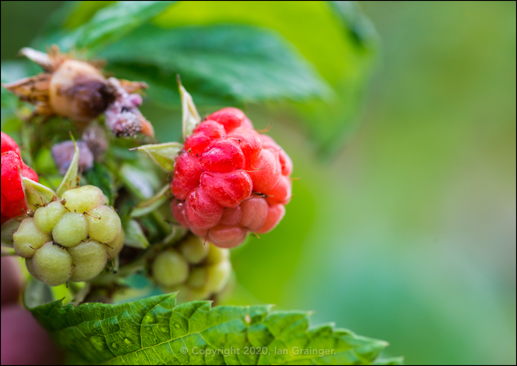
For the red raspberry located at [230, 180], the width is 1.4 cm.
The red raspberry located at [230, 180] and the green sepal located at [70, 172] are 2.0 cm apart.
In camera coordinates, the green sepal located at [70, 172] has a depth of 8.3 cm.
